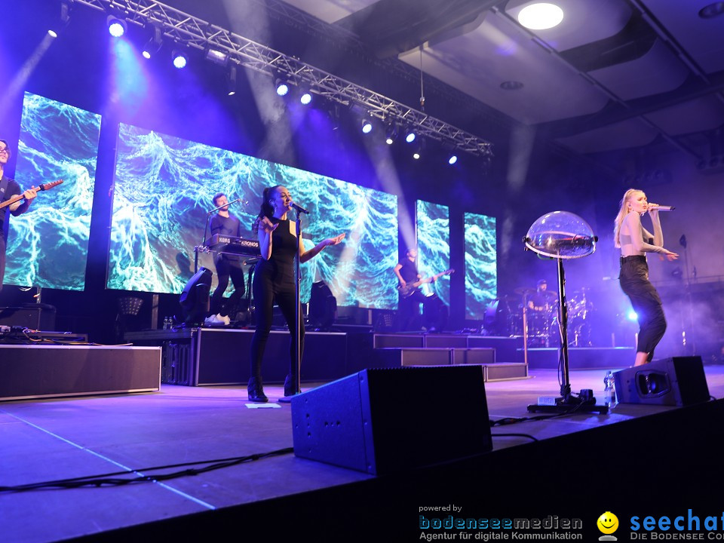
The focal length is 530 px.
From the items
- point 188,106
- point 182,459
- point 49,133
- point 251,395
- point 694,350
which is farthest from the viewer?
point 694,350

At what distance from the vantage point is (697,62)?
889 centimetres

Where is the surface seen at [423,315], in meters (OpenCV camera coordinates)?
(1.13, 0.81, 9.70)

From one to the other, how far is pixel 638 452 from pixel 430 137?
7.95m

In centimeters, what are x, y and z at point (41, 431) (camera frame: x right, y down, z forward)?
(-149, 74, 246)

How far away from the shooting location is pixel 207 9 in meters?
7.13

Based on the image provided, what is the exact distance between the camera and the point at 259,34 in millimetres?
7567

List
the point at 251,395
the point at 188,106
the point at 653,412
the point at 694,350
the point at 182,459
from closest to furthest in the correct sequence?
1. the point at 182,459
2. the point at 653,412
3. the point at 251,395
4. the point at 188,106
5. the point at 694,350

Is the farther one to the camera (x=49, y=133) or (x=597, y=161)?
(x=597, y=161)

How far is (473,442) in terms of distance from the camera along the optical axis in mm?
1684

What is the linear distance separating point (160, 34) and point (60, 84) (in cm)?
143

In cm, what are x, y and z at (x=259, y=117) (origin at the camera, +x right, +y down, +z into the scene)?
(-166, -251, 860)

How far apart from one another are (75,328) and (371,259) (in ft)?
16.0

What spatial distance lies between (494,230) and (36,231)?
31.0 feet

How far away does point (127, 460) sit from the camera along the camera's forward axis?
5.49 ft

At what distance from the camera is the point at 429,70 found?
914cm

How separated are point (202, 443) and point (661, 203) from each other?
48.4 ft

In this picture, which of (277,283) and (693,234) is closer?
(277,283)

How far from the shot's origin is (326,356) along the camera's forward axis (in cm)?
703

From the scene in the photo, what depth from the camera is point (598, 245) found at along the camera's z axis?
1406 centimetres

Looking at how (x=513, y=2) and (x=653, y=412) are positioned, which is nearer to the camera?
(x=653, y=412)

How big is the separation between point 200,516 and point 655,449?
8.49 feet

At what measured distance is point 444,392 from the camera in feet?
5.29
